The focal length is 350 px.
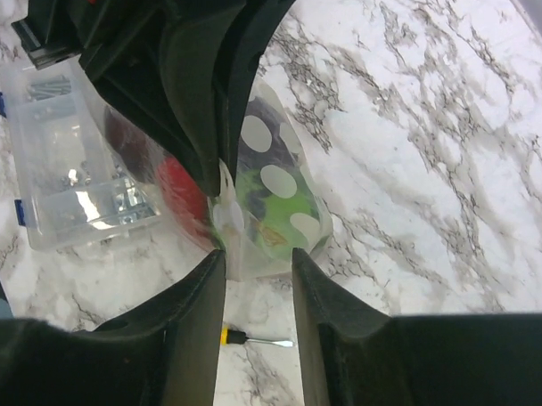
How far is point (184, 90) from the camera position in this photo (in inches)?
4.61

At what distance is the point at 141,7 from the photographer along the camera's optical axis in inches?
3.70

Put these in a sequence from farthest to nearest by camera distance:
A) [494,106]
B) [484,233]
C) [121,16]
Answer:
[494,106]
[484,233]
[121,16]

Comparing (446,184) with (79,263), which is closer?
(79,263)

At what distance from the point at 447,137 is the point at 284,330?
0.973 feet

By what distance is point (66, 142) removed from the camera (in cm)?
38.7

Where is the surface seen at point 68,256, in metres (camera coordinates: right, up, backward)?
(-0.215, -0.057, -0.367)

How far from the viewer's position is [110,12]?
0.095m

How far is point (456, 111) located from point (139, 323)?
458 millimetres

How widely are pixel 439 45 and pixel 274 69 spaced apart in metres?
0.216

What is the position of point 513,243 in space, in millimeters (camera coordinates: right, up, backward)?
(280, -47, -397)

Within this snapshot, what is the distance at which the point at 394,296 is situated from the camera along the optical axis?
0.377 metres

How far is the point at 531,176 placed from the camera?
415 mm

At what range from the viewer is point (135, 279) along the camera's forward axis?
36.6 cm

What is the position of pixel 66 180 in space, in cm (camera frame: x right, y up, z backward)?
(-22.2, 2.5, -37.9)

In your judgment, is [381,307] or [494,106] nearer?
[381,307]

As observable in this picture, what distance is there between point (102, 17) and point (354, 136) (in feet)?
1.144

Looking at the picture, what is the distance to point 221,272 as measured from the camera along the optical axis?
0.140m

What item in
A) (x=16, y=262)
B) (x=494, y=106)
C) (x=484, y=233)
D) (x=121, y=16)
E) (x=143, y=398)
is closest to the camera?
(x=143, y=398)

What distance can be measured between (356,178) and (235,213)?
0.801 feet

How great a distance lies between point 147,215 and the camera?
1.227 ft

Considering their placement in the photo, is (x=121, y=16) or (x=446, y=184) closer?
(x=121, y=16)

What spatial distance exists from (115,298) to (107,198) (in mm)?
105
